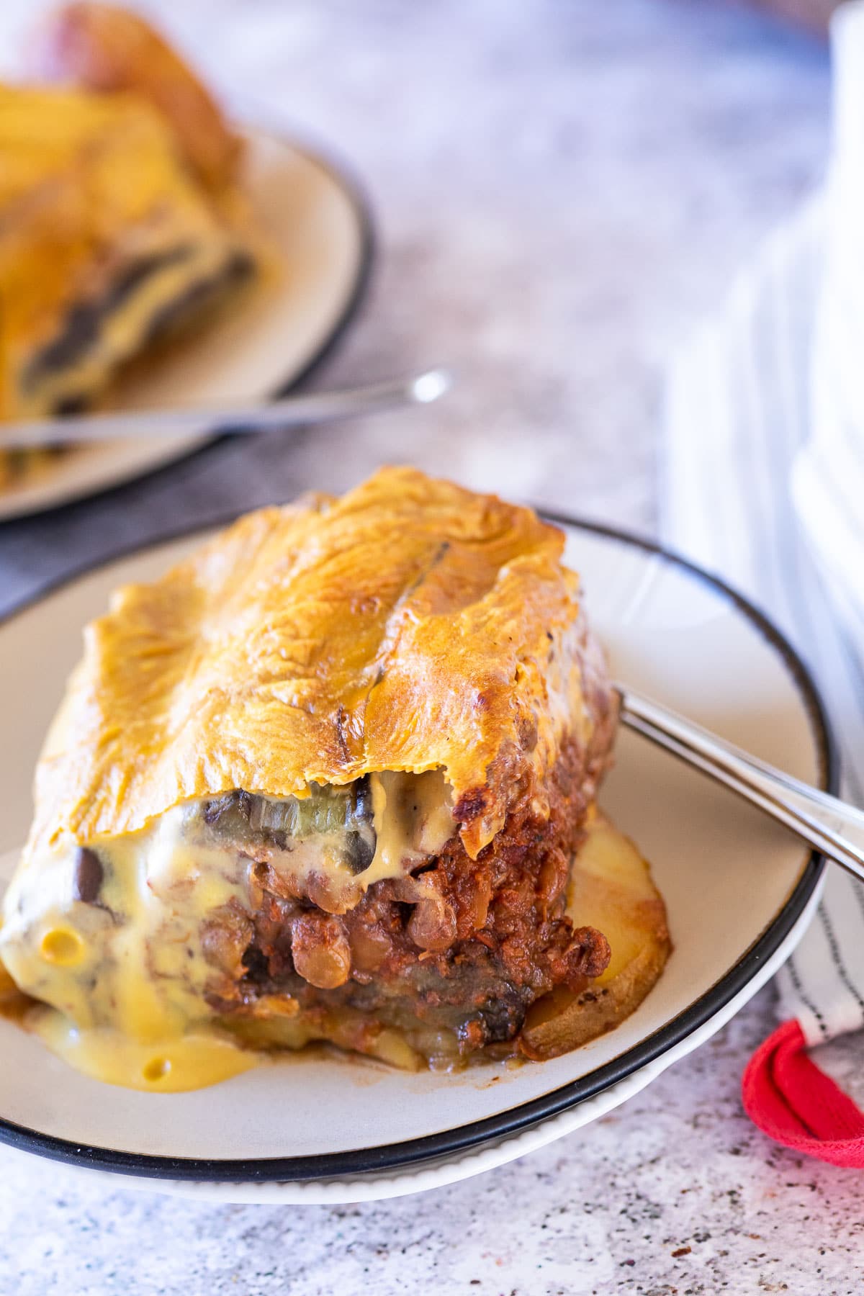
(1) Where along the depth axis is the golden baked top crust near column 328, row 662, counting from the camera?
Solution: 37.1 cm
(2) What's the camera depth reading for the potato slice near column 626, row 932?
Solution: 36.8 cm
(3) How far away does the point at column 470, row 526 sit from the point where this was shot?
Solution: 40.0 cm
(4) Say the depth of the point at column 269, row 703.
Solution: 36.5 cm
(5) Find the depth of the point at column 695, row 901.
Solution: 37.4 cm
